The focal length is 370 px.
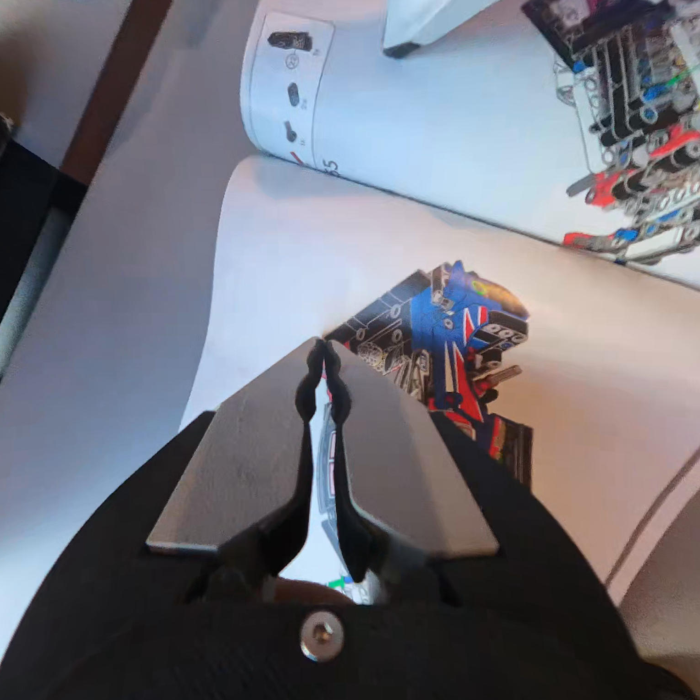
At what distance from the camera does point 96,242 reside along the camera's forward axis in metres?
0.188

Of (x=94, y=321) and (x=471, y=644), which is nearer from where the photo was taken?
(x=471, y=644)

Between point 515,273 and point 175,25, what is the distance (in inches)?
7.64

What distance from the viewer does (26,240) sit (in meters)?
0.195

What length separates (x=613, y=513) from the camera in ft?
0.430

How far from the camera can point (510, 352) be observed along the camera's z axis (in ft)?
0.450

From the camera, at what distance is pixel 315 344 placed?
12.6 centimetres

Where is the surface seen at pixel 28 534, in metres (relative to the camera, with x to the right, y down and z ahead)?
(-0.189, 0.109, 0.195)

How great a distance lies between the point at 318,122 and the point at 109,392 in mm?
164

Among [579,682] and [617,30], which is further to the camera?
[617,30]

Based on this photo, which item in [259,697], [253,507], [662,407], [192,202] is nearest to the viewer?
[259,697]

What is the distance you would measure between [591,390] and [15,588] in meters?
0.318

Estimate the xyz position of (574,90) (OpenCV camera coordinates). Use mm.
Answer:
(67, -78, 125)

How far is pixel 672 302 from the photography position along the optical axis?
0.129 meters

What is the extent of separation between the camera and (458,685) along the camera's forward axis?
0.142 feet

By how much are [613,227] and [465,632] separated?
0.133 m

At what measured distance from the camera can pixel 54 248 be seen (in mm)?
194
